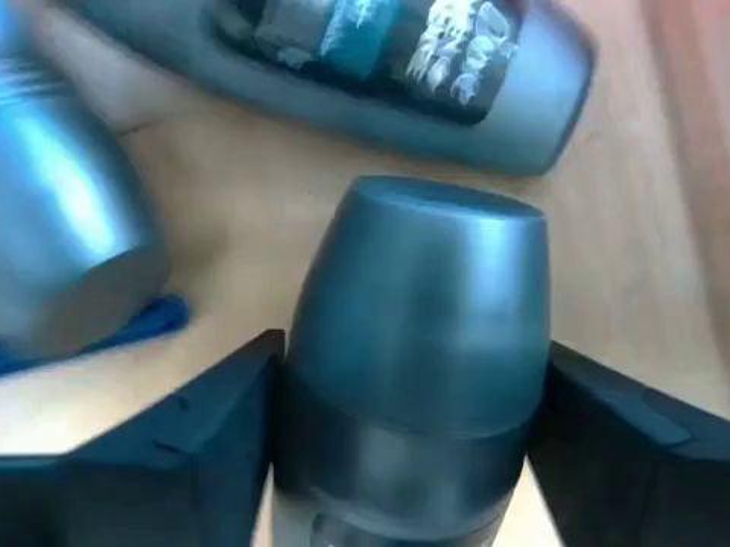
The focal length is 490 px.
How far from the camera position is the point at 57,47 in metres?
0.119

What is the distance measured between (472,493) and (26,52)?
10.7cm

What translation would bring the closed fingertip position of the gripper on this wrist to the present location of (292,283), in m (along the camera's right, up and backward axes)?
(-0.025, 0.016, -0.007)

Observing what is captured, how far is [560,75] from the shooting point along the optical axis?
0.090 metres

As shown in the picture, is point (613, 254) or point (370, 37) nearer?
point (370, 37)

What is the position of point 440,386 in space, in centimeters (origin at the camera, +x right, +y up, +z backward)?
(1.1, -1.7, -7.4)

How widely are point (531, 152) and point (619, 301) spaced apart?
0.041 meters

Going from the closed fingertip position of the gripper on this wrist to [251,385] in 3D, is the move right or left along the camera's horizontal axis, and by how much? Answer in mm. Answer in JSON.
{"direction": "left", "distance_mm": 26}

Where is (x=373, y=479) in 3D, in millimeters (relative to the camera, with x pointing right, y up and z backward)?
(1, -32, -77)

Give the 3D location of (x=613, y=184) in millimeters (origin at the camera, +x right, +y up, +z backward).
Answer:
(55, 20, -111)

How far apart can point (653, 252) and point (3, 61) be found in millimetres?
133

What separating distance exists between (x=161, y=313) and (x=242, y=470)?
2.05 inches

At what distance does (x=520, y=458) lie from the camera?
8.6cm

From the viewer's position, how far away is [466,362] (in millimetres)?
74

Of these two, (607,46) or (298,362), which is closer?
(298,362)

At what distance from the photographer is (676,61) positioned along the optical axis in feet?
0.358

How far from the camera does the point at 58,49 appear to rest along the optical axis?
0.119 m

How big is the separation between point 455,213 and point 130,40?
0.068 metres

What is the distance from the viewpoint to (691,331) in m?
0.111

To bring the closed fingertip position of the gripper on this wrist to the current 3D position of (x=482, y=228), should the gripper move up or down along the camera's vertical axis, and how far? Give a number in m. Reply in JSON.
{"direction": "up", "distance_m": 0.025}

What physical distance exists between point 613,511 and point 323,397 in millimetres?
45

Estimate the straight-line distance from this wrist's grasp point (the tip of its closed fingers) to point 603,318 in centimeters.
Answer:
4.6

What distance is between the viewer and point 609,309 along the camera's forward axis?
112mm

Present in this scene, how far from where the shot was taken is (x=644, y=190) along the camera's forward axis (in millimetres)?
110

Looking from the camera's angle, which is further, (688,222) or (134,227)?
(688,222)
